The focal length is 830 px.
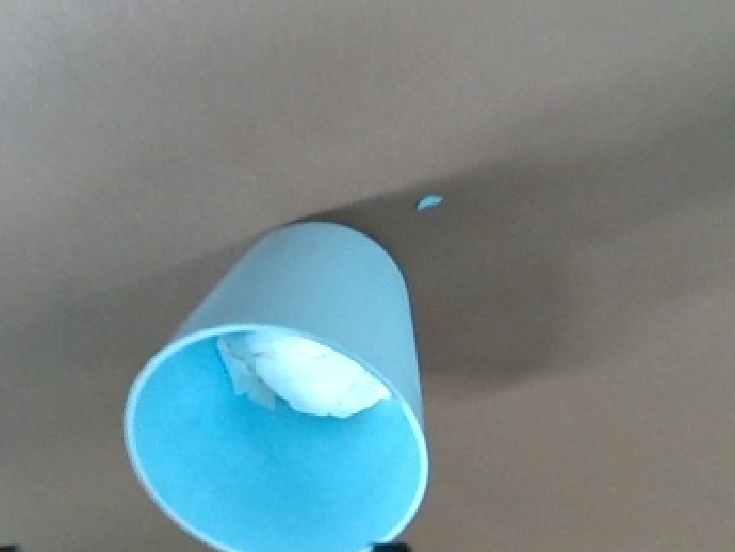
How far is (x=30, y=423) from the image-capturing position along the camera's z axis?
325mm

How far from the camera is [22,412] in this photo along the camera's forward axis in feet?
1.06

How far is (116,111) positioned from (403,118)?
0.09m

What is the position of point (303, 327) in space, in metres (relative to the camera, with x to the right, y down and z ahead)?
(-0.014, 0.011, 0.181)

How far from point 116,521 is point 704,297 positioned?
0.800ft

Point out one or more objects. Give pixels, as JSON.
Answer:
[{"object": "blue cup", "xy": [278, 420]}]

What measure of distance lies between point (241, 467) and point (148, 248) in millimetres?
91

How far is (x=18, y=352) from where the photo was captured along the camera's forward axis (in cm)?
30.9

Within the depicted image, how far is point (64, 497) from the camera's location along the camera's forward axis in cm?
34.1

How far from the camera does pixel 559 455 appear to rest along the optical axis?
0.979ft

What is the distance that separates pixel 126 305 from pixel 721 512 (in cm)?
22.3

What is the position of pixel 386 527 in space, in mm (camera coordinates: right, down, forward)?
(4, 61, 202)

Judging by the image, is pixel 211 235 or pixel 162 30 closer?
pixel 162 30

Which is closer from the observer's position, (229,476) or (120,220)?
(229,476)

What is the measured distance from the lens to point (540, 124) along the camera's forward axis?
0.24 meters

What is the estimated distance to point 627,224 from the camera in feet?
0.85

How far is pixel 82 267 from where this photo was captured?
0.944 feet

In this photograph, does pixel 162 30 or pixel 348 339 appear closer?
pixel 348 339
